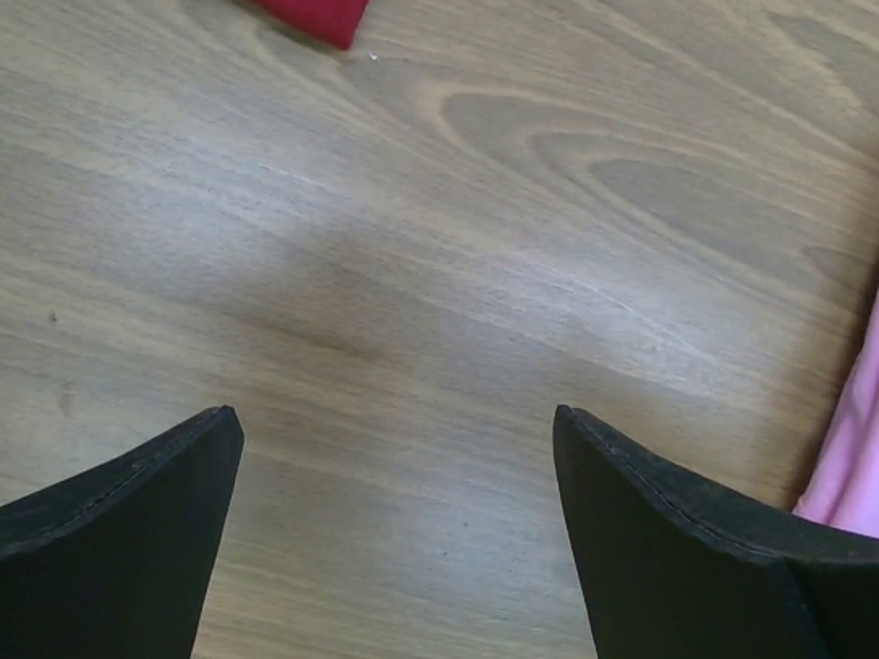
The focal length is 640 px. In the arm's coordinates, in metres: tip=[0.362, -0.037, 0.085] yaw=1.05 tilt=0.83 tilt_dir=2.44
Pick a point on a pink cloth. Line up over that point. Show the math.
Pink cloth: pixel (871, 488)
Spot straight below the gripper: (365, 383)
Offset right in the image ≈ 0.192 m
Offset up in the image ≈ -0.044 m
Image right, in the arm's axes = (cos(yaw), sin(yaw)) = (cos(1.05), sin(1.05)) = (0.498, 0.867)
Image up, in the arm's axes = (-sin(yaw), cos(yaw)) = (-0.867, 0.498)
Move = offset right * image right + offset up * image up = 0.192 * (0.498, 0.867) + (-0.044) * (-0.867, 0.498) = (0.134, 0.145) m
New position = tip + move = (0.362, -0.037) + (0.134, 0.145) = (0.496, 0.108) m
Length of the move = sqrt(0.134^2 + 0.145^2) = 0.197 m
Lined up before the move (within 0.02 m)? 0.197 >= 0.02, so no
